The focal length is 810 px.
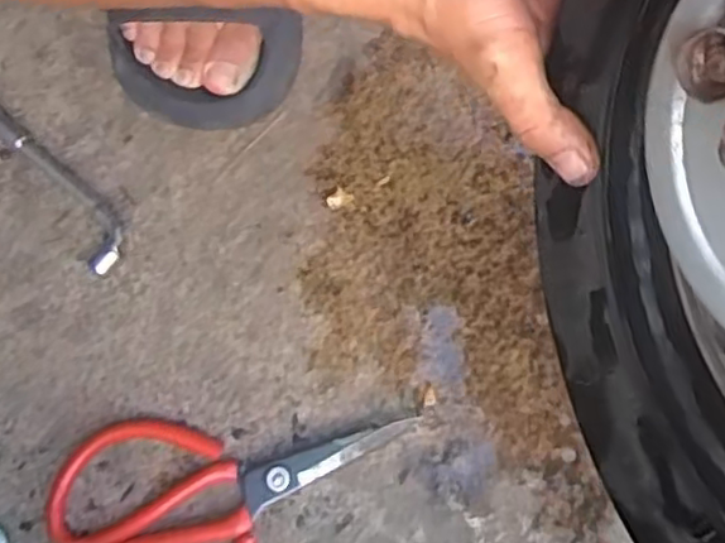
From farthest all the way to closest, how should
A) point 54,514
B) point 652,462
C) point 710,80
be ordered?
1. point 54,514
2. point 652,462
3. point 710,80

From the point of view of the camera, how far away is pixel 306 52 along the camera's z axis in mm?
496

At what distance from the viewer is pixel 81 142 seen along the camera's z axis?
487 millimetres

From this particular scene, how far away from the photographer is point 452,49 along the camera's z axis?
29.9cm

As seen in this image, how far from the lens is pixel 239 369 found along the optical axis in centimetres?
45.6

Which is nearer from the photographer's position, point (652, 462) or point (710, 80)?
point (710, 80)

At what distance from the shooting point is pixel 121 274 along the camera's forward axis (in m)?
0.468

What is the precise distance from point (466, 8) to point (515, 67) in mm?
29

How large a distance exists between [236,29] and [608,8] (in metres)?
0.243

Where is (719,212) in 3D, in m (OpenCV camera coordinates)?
(0.088, -0.015, 0.200)

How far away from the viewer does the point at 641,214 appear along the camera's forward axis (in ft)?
0.991

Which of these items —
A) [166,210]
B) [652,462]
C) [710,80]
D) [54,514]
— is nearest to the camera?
[710,80]

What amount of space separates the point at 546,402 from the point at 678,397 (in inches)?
6.44

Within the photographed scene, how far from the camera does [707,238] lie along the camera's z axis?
0.204 meters

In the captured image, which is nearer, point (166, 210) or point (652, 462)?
point (652, 462)

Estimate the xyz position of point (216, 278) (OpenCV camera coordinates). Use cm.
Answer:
(-8.4, 0.2, 46.9)

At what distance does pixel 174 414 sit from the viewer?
1.483 ft

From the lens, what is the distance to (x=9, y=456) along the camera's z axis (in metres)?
0.447

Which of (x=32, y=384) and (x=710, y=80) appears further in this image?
(x=32, y=384)

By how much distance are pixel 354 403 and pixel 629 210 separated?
0.203 metres

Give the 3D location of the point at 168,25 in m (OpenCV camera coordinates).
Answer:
(-0.116, -0.147, 0.468)

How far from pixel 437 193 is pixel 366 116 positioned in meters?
0.065

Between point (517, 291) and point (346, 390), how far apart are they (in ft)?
0.362
